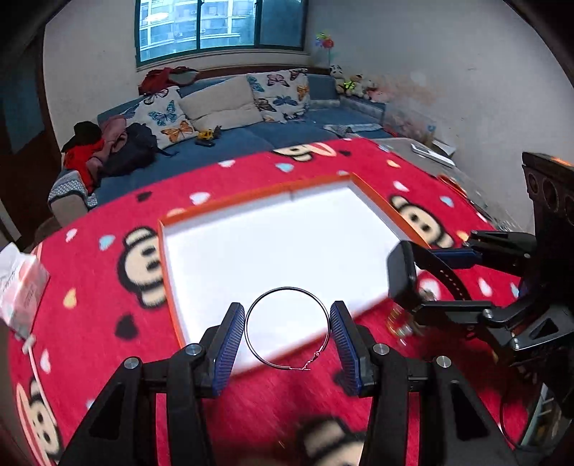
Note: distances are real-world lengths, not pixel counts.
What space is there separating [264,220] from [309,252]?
0.244 feet

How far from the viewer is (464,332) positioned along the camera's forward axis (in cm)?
9.7

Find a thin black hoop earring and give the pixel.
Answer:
(287,291)

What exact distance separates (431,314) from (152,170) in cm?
127.6

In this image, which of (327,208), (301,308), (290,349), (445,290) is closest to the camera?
(290,349)

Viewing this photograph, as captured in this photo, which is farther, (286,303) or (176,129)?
(176,129)

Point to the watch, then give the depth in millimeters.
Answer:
(402, 272), 133 millimeters

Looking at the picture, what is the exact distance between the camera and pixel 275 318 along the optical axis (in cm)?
20.3

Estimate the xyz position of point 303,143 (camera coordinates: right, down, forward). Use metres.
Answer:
(0.100, -0.661, 1.268)

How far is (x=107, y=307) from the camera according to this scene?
0.187 m

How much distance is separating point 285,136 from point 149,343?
1.424m

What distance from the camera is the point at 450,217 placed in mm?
333

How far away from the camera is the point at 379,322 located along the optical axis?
0.687 ft

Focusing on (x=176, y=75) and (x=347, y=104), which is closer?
(x=176, y=75)

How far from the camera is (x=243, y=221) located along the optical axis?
0.918ft

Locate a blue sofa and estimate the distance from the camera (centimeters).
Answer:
[250,136], 129.0 centimeters

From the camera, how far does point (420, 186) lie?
0.389 metres

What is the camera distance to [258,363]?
17.2 cm

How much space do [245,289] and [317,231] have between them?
12.0 centimetres

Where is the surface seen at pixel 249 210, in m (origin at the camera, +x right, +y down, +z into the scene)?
(-0.051, -0.052, 0.289)
